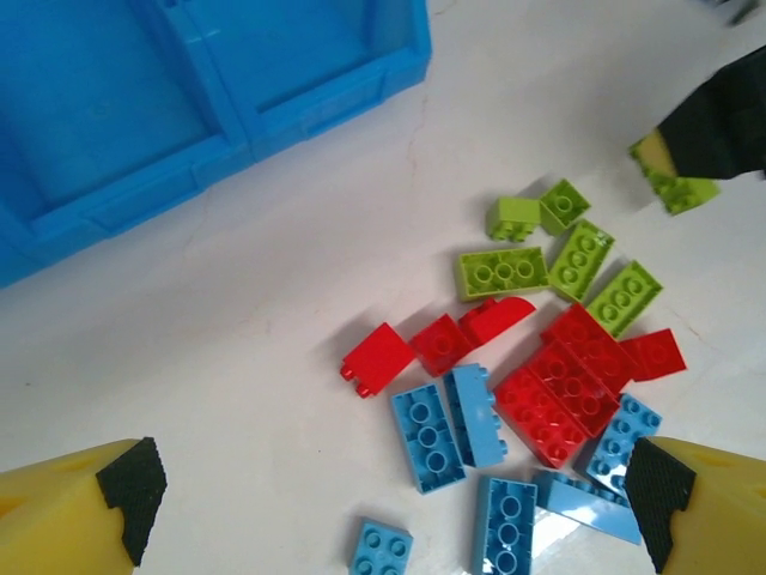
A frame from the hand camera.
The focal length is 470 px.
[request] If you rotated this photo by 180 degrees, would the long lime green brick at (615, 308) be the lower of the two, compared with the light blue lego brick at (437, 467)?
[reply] yes
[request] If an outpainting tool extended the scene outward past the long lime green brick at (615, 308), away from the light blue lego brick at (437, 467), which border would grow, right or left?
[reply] right
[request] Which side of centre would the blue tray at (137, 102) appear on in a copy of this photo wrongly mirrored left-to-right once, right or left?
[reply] right
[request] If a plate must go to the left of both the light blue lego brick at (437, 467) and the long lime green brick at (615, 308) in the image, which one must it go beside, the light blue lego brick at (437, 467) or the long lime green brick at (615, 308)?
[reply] the light blue lego brick
